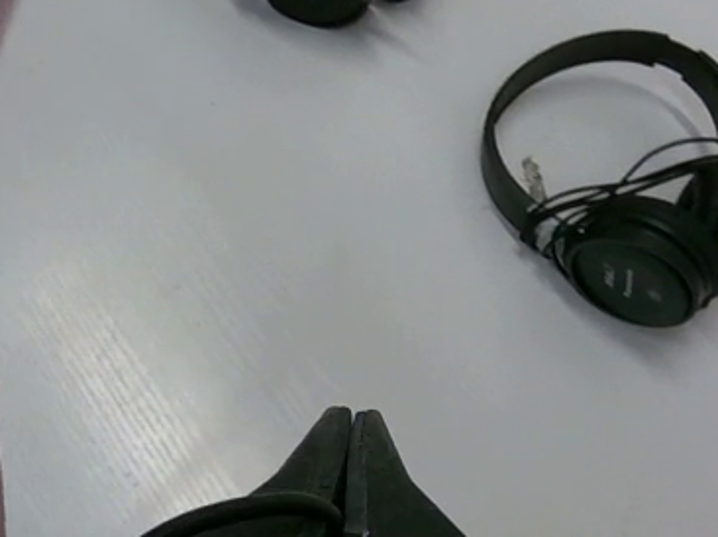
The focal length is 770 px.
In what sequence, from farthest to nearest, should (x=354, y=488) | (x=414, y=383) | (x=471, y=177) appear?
1. (x=471, y=177)
2. (x=414, y=383)
3. (x=354, y=488)

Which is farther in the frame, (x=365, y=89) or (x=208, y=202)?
(x=365, y=89)

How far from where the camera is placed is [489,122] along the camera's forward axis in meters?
0.42

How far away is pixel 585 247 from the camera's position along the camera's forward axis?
0.37 meters

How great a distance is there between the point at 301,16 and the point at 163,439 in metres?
0.25

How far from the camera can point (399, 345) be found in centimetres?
37.5

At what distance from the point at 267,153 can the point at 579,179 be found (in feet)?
0.57

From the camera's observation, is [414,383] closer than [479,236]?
Yes

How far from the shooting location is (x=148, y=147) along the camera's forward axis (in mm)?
403

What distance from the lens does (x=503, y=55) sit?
1.546 ft

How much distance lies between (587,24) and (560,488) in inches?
11.72

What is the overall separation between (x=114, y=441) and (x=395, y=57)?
0.871 ft

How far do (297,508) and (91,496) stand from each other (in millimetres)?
262

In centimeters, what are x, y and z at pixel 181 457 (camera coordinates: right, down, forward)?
(-7.8, 8.3, 33.4)

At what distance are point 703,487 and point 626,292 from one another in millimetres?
103

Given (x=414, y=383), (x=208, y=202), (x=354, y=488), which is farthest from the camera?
(x=208, y=202)

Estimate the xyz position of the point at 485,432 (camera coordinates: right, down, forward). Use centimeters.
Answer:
(6.0, 7.8, 36.2)

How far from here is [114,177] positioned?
15.43 inches

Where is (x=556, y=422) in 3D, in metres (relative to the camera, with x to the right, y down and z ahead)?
(0.096, 0.075, 0.370)

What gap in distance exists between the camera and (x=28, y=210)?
376mm

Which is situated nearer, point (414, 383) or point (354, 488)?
point (354, 488)

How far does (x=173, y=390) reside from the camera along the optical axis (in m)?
0.35

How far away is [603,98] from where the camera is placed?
1.537ft
